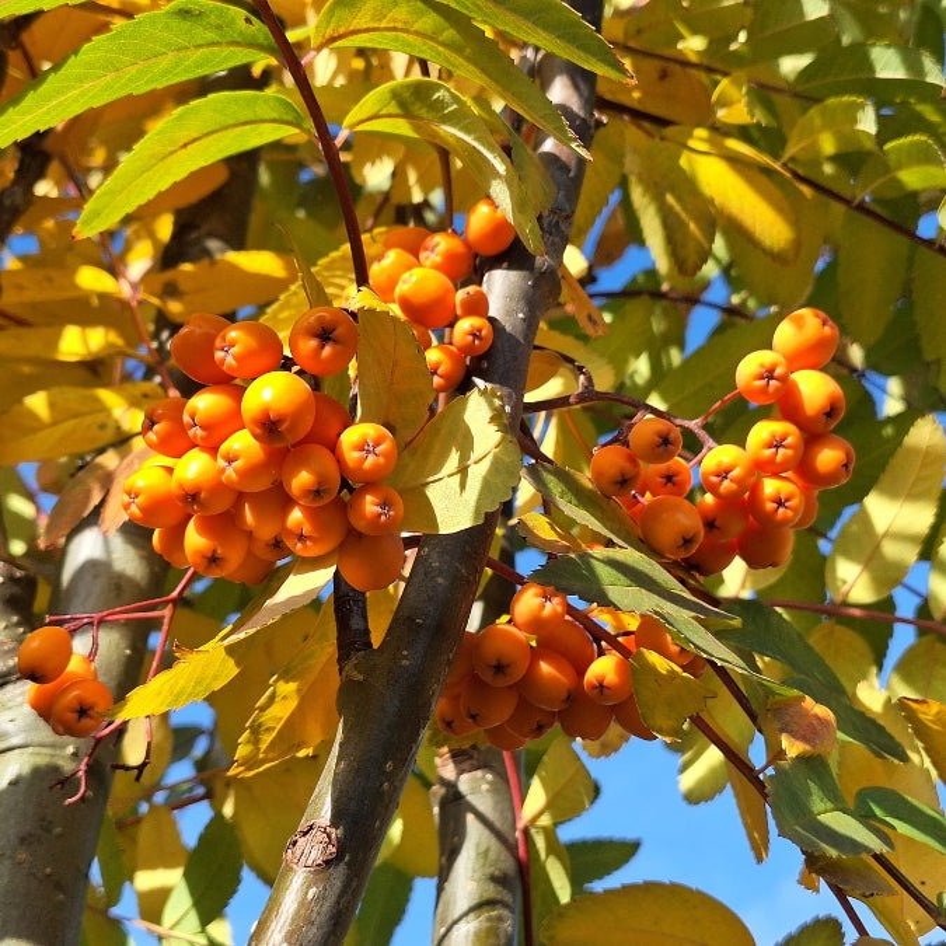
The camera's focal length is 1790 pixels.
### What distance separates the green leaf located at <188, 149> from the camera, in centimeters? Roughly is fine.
Approximately 27 centimeters.

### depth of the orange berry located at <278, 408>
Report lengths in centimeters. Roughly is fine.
Looks like 24 centimeters.

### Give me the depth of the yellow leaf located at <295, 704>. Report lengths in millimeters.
279 millimeters, roughly.

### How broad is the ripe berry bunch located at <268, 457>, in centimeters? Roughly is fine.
That'd be about 4 centimeters.

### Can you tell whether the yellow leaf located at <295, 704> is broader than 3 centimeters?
No

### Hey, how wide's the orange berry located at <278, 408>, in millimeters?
My estimate is 10 millimeters.

